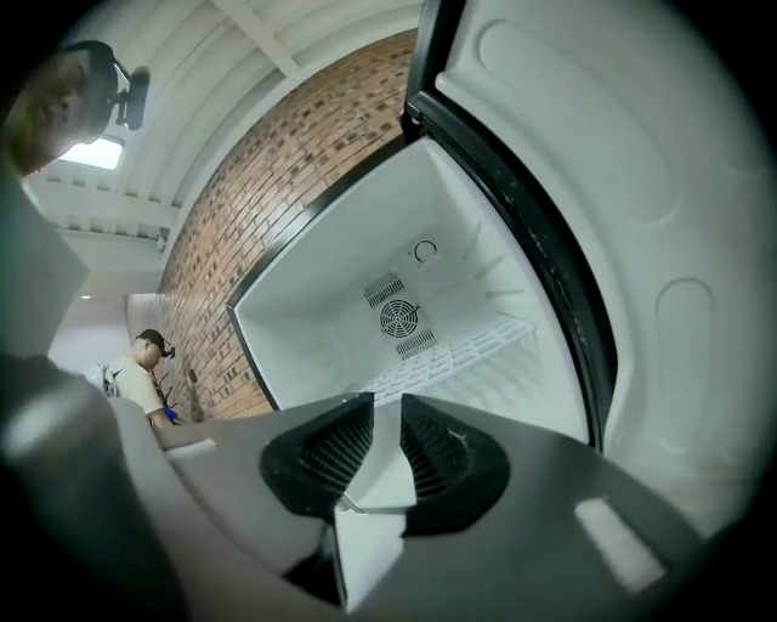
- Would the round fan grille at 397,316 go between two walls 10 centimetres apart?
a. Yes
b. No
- a
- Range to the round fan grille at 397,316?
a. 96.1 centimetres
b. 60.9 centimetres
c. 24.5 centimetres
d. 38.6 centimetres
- d
